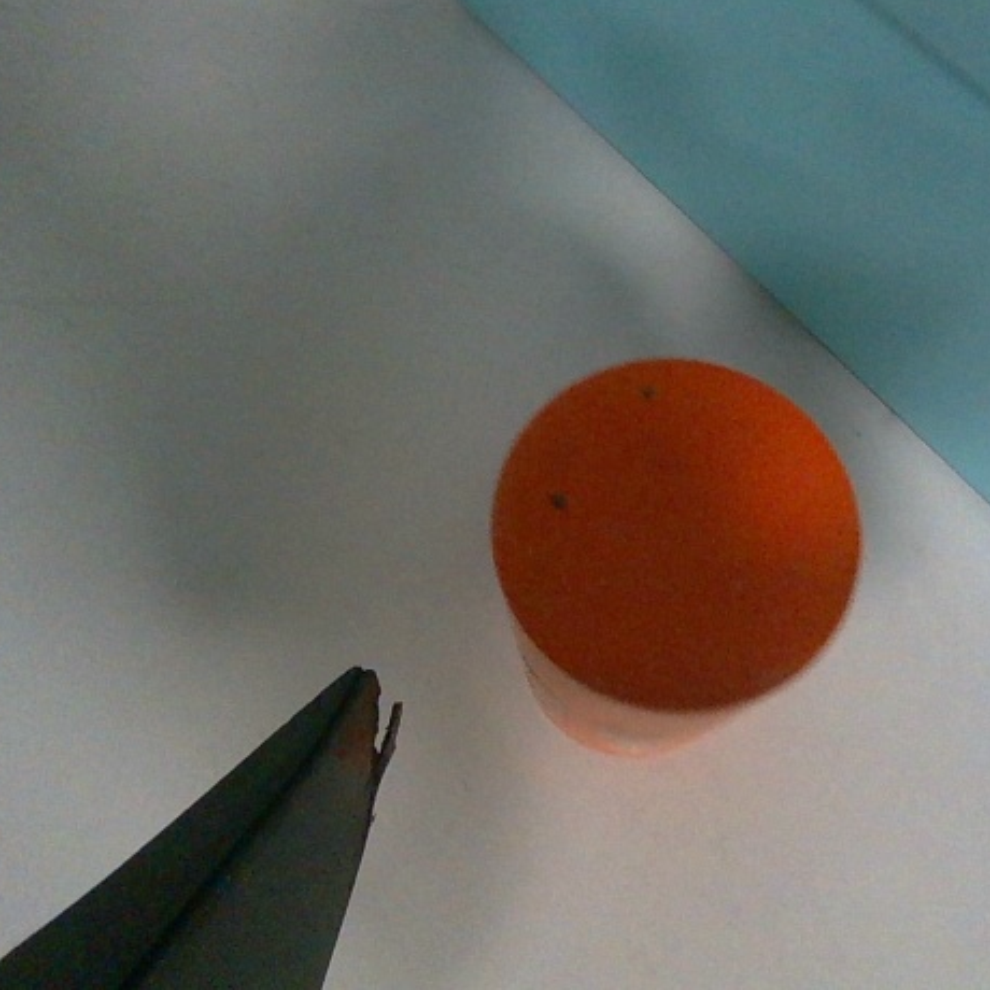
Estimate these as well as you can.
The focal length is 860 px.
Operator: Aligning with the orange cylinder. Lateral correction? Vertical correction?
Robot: Left by 0.1 cm, up by 1.3 cm
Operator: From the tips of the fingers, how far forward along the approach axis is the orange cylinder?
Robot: 1.1 cm
